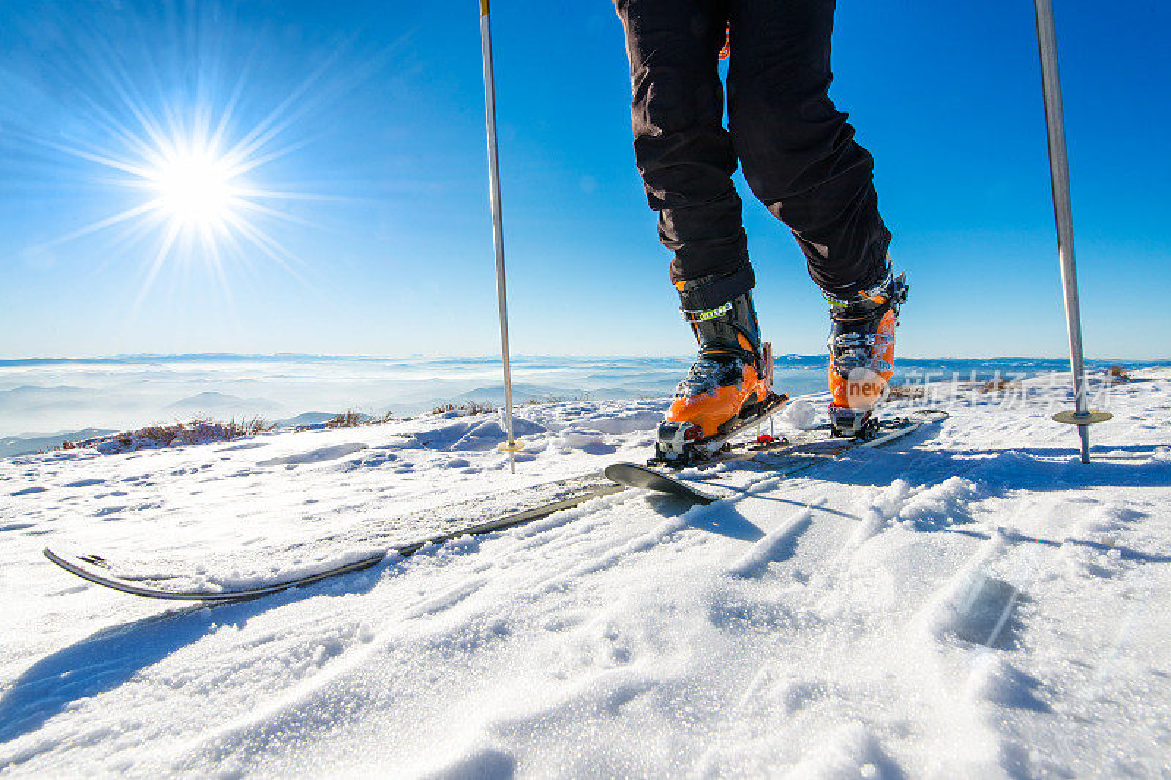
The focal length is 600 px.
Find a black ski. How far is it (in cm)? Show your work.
Position in the image: (343, 567)
Endpoints: (49, 558), (624, 488)
Size in pixels = √((624 − 49)² + (558 − 488)²) = 579 px
True size ≈ 82.0 cm
Depth = focal length × true size / size in pixels = 600 × 82.0 / 579 = 85.0 cm
